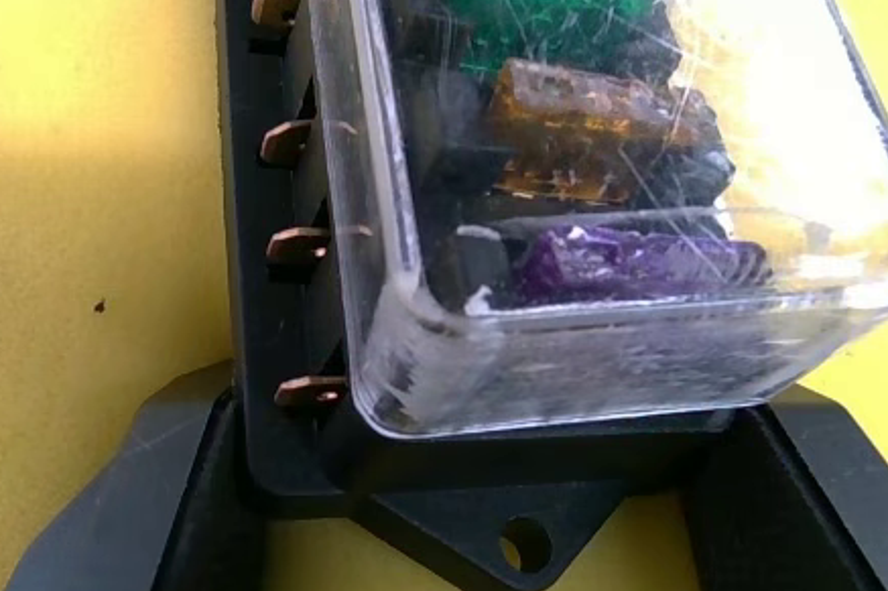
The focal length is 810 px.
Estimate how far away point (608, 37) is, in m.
0.074
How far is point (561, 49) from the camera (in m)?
0.073
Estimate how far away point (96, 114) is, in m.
0.107
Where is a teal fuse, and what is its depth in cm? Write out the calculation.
Pixel: (539, 3)
Edge pixels: (451, 0), (638, 24)
Size in pixels = sqrt((638 - 451)^2 + (24 - 0)^2) = 189 px
True size: about 1.8 cm
Depth = focal length * true size / size in pixels = 810 * 1.8 / 189 = 7.7 cm
